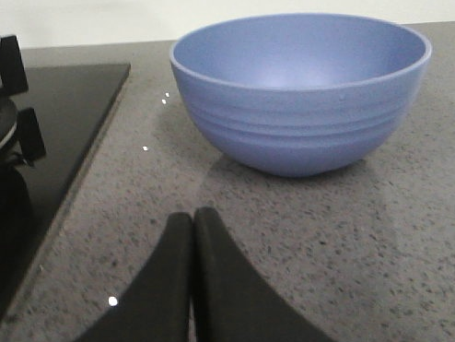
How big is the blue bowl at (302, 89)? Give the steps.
True size ≈ 12.3 cm
Edges: (180, 95), (415, 95)
Size in pixels = 415 - 180 = 235 px
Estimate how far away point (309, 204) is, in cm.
24.9
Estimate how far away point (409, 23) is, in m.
0.579
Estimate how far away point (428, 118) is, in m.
0.331
